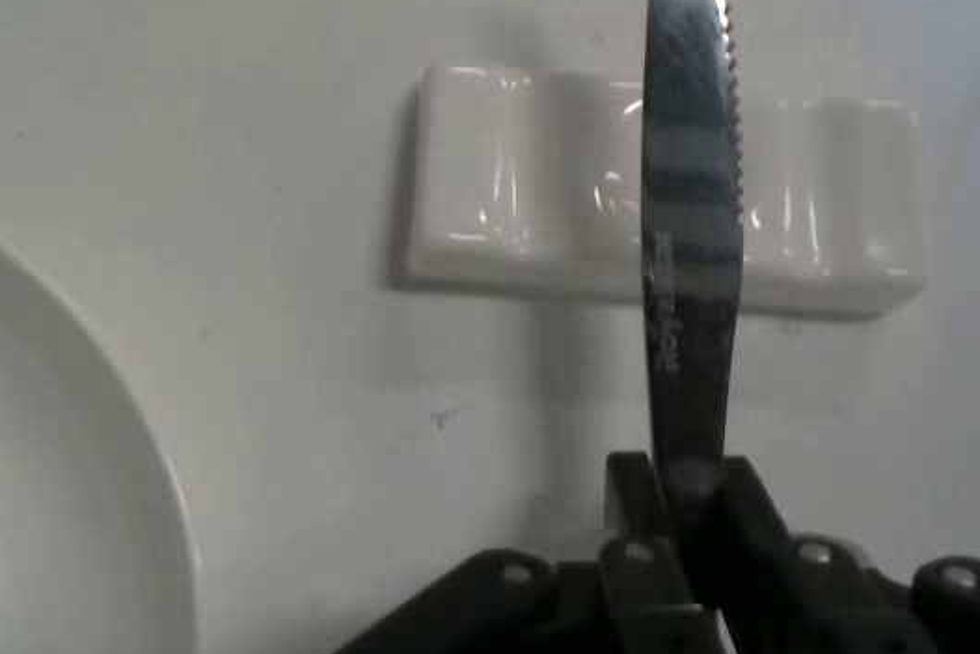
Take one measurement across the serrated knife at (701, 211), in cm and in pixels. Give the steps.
True size ≈ 1.5 cm
Endpoints: (641, 211), (742, 211)
Apparent size = 742 - 641 = 101 px
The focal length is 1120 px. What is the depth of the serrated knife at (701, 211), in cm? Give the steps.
Depth = focal length * true size / apparent size = 1120 * 1.5 / 101 = 16.6 cm
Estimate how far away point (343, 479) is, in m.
0.22
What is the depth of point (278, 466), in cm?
22.3
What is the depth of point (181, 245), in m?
0.23
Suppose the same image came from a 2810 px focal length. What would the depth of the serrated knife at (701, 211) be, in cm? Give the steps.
Depth = focal length * true size / apparent size = 2810 * 1.5 / 101 = 41.7 cm
